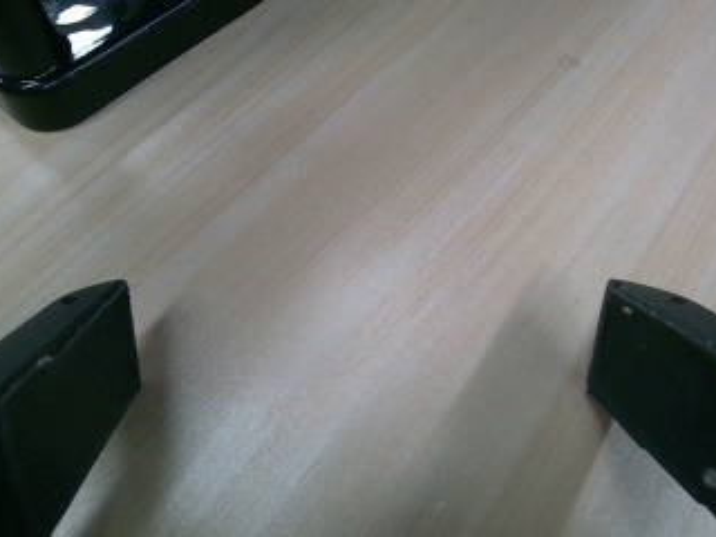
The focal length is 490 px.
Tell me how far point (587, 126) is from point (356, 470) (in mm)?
108

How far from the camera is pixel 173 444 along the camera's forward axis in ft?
0.30

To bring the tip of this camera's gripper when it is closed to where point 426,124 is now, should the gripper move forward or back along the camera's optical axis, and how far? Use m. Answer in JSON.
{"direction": "forward", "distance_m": 0.018}

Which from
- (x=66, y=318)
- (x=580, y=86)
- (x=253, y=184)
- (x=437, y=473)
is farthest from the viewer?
(x=580, y=86)

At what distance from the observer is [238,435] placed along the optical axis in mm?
92

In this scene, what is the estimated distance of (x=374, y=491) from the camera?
9.0 centimetres

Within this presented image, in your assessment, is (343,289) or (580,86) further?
(580,86)

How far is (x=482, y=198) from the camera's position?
4.82 inches

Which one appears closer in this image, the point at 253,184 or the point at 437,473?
the point at 437,473

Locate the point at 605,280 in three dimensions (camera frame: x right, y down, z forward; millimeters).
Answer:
(55, 3, 115)

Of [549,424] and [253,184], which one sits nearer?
[549,424]

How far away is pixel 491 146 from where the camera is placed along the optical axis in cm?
13.0

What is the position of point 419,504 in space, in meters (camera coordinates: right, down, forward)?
(0.011, 0.043, 0.090)

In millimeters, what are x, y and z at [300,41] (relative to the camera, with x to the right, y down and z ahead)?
(-17, -68, 144)

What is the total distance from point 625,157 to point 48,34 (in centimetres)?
14.7

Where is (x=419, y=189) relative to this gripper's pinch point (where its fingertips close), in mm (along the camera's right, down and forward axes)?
(15, -27, 8)

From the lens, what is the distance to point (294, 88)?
13.5 cm

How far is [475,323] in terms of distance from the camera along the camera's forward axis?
0.352 ft

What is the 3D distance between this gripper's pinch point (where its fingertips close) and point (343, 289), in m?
0.007

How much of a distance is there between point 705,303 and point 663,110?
2.30 inches

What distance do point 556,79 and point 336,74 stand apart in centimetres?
6.3

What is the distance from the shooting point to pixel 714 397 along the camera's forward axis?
6.8 cm

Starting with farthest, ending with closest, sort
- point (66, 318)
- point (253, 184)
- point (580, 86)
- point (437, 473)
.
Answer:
point (580, 86)
point (253, 184)
point (437, 473)
point (66, 318)

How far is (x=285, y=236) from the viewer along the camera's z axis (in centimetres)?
11.3

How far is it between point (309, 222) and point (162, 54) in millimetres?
68

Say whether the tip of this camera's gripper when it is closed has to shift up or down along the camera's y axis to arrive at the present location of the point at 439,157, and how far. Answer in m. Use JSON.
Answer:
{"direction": "up", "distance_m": 0.036}
